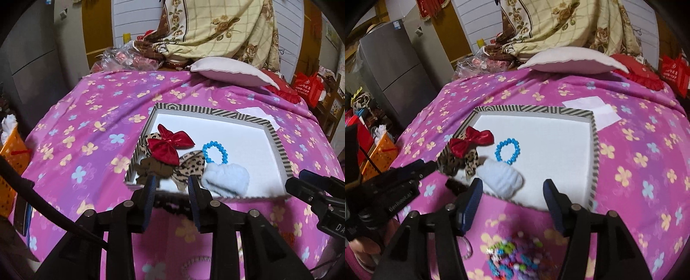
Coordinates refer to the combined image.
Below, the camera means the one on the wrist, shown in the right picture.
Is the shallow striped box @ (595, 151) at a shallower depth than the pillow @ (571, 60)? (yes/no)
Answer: yes
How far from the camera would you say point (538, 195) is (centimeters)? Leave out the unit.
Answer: 21.0
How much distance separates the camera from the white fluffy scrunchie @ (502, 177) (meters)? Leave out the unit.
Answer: 0.202
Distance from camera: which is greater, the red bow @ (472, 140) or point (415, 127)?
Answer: point (415, 127)
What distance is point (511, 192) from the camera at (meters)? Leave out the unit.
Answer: 0.206
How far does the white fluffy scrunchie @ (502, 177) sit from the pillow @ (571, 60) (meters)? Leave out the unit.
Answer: 0.435
